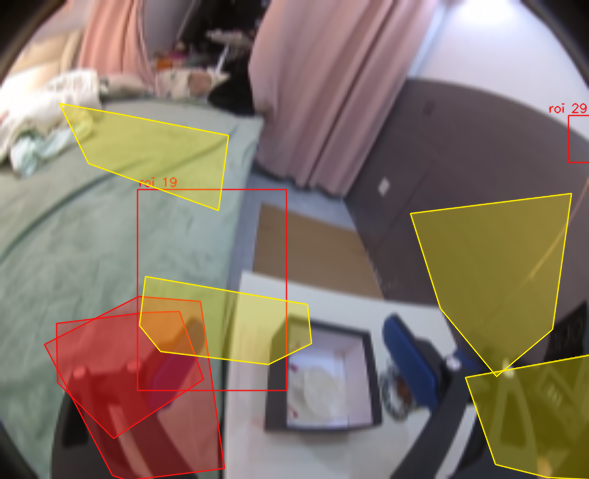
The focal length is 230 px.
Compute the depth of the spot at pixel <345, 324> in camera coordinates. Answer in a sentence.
From the viewpoint of this photo, the spot at pixel <345, 324> is 0.323 meters away.
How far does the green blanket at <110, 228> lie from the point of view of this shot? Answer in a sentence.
The depth of the green blanket at <110, 228> is 0.270 meters.
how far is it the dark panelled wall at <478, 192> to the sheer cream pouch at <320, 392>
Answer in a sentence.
A straight line from the dark panelled wall at <478, 192> to the sheer cream pouch at <320, 392> would be 0.941 meters long.
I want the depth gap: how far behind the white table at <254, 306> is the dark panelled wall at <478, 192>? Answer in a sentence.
Along the viewing axis, the dark panelled wall at <478, 192> lies beyond the white table at <254, 306> by 0.380 meters.
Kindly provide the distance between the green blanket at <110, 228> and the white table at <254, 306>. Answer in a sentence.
distance from the green blanket at <110, 228> to the white table at <254, 306> is roughly 0.264 meters
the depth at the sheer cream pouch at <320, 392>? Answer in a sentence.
From the viewpoint of this photo, the sheer cream pouch at <320, 392> is 0.205 meters away.
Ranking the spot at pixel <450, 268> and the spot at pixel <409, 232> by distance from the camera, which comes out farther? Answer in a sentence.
Between the spot at pixel <450, 268> and the spot at pixel <409, 232>, the object deeper in the scene is the spot at pixel <409, 232>.
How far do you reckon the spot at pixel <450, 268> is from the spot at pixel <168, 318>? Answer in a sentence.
A string stretched from the spot at pixel <450, 268> to the spot at pixel <168, 318> would measure 0.951 meters.
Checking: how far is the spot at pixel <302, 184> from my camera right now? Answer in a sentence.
The camera sees the spot at pixel <302, 184> at a depth of 1.642 meters.
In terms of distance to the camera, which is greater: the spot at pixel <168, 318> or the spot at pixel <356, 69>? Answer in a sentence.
Between the spot at pixel <356, 69> and the spot at pixel <168, 318>, the one that lies farther from the camera is the spot at pixel <356, 69>.
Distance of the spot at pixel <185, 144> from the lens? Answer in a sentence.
From the viewpoint of this photo, the spot at pixel <185, 144> is 0.589 meters away.
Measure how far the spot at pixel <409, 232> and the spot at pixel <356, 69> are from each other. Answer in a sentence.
The distance separating the spot at pixel <409, 232> and the spot at pixel <356, 69> is roughly 1.081 meters.
